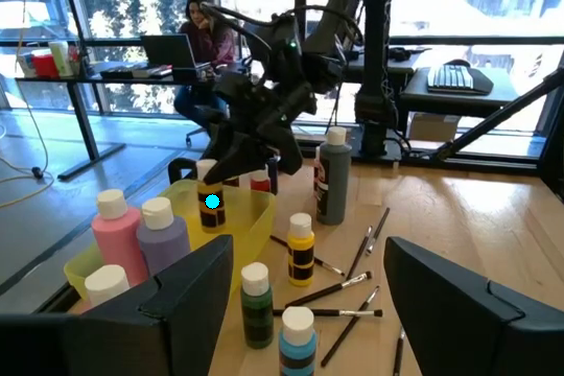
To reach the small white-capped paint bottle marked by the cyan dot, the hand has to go left.
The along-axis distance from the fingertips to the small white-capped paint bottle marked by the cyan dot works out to 32 centimetres.
